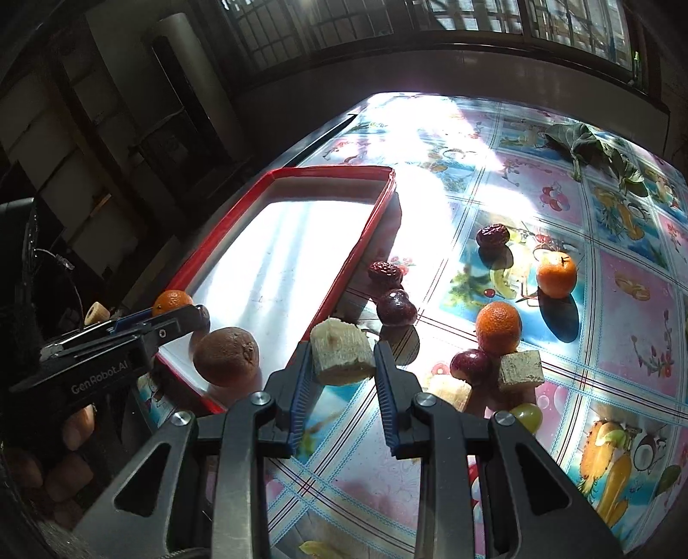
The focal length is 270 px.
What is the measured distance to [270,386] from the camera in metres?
0.088

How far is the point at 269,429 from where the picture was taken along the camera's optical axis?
0.068 metres

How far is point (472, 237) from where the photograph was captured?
0.223 metres

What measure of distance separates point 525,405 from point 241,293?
10.46 inches

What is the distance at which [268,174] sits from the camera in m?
0.361

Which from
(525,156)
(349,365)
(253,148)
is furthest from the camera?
(253,148)

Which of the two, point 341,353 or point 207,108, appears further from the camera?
point 207,108

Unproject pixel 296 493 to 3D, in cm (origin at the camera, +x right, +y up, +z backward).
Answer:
(-2.9, -14.1, -13.4)

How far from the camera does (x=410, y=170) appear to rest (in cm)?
31.7

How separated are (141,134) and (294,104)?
1005 mm

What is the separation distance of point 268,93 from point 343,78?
22.91 inches

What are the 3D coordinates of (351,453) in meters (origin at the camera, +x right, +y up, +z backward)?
(0.007, -0.111, -0.146)

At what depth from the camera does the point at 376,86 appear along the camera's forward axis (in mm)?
1085

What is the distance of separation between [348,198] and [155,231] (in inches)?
70.34

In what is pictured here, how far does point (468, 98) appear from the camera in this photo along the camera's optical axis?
40.7cm

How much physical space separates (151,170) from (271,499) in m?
1.755

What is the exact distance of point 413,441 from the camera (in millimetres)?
65

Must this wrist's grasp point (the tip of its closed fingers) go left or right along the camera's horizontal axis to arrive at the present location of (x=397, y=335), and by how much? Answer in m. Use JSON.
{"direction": "right", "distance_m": 0.041}

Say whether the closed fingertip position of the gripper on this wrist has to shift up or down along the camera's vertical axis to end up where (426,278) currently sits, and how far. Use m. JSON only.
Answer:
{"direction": "up", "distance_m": 0.041}

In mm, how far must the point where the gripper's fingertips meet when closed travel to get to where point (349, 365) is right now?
20

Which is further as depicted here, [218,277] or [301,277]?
[218,277]

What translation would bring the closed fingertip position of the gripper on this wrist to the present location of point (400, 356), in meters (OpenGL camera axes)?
(0.041, -0.015, -0.050)

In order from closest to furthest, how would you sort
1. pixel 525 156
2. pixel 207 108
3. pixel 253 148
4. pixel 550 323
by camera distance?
pixel 550 323 < pixel 525 156 < pixel 207 108 < pixel 253 148

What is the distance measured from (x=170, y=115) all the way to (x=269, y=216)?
5.259 ft

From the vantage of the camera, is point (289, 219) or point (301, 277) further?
point (289, 219)

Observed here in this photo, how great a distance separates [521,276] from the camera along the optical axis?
183mm

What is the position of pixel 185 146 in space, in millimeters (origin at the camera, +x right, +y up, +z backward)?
(-991, 873, -1311)
